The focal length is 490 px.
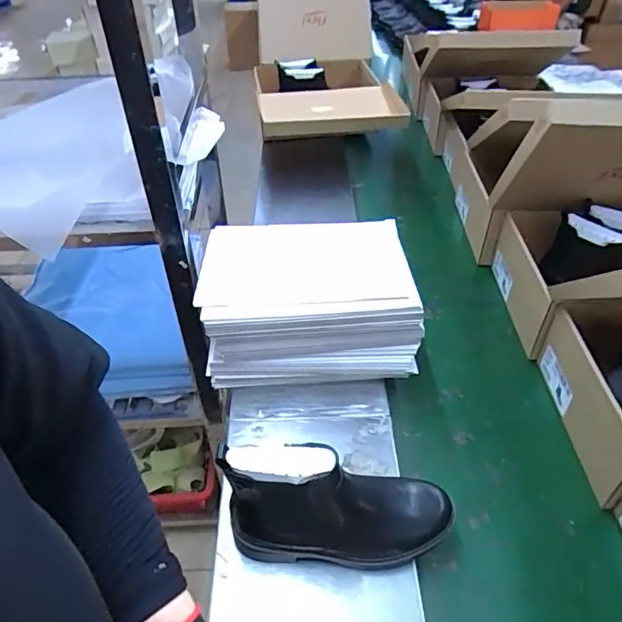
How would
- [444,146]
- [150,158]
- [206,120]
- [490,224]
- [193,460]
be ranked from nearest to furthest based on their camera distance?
[150,158]
[206,120]
[490,224]
[193,460]
[444,146]

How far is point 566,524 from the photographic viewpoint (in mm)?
623

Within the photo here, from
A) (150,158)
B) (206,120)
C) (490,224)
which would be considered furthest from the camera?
(490,224)

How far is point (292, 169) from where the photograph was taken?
1448 mm

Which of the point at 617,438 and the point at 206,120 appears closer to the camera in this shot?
the point at 617,438

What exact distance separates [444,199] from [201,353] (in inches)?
29.67

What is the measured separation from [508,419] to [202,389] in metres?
0.561

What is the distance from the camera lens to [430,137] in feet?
4.675

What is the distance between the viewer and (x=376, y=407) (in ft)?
2.357

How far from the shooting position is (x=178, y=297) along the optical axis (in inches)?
31.16

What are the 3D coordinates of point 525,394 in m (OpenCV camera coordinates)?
(0.324, 0.126, 0.752)

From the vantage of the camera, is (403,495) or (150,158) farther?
(150,158)

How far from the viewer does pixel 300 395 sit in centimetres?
74.4

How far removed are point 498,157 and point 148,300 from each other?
30.22 inches

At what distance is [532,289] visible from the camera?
0.908m

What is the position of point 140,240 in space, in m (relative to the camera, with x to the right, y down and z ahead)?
(-0.241, -0.100, 0.694)

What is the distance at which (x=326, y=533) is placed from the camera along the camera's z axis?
1.744 ft

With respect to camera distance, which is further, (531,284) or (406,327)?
(531,284)

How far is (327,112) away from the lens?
121.7 cm

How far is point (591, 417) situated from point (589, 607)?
245 millimetres

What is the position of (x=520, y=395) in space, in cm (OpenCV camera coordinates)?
(31.6, 12.7, 75.0)

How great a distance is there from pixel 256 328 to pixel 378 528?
0.972 ft
